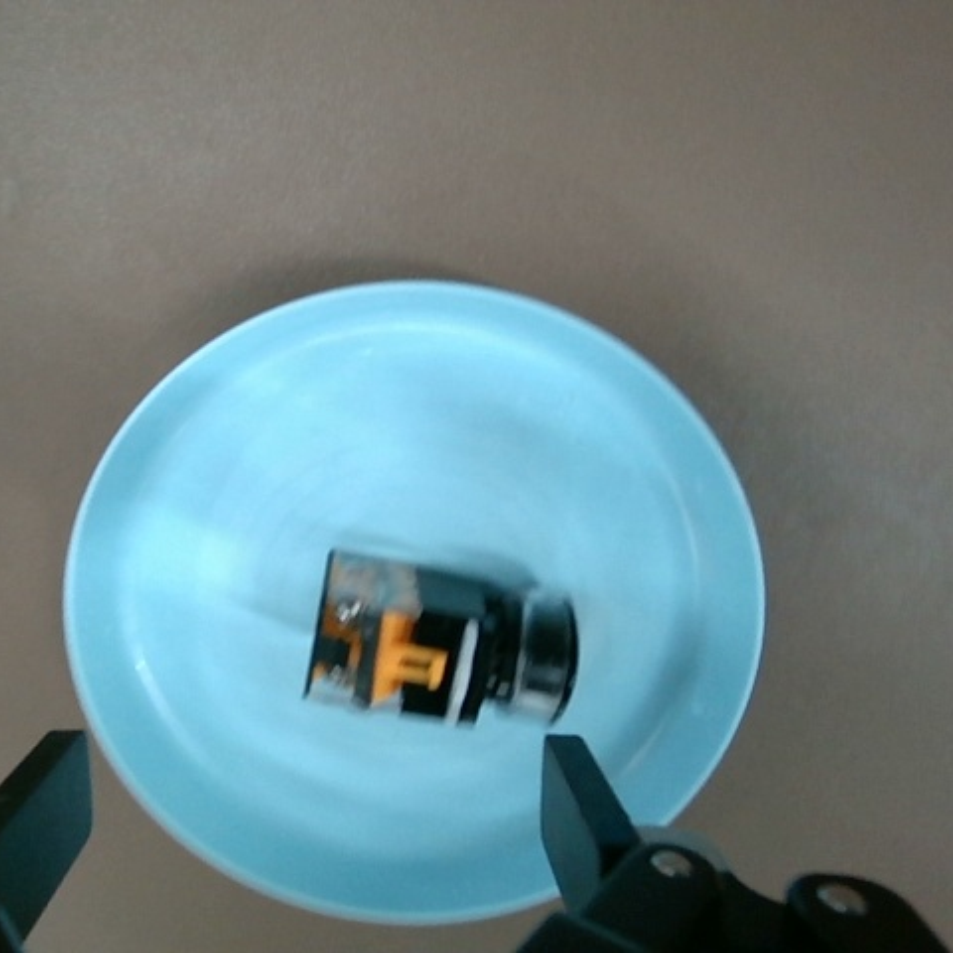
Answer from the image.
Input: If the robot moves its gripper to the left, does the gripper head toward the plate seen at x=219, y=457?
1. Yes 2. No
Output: 1. Yes
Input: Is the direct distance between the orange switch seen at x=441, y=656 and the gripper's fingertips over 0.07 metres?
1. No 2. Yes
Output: 1. No
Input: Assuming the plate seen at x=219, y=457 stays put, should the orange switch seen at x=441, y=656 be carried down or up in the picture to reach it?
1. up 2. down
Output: 1. up
